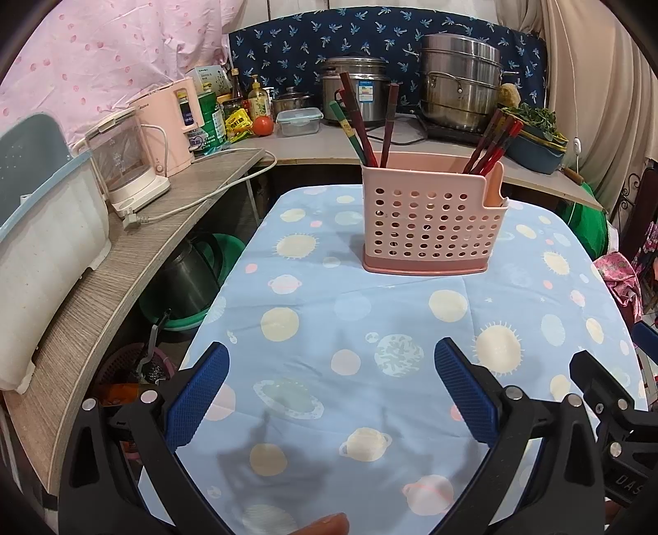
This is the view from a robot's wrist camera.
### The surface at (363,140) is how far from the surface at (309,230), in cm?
Approximately 21.5 cm

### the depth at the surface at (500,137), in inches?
Approximately 7.5 in

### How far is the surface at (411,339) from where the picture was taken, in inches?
Approximately 10.1 in

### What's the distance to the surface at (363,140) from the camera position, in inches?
Approximately 8.8 in

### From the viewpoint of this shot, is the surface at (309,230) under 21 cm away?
No

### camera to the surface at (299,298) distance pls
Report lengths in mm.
Approximately 311 mm

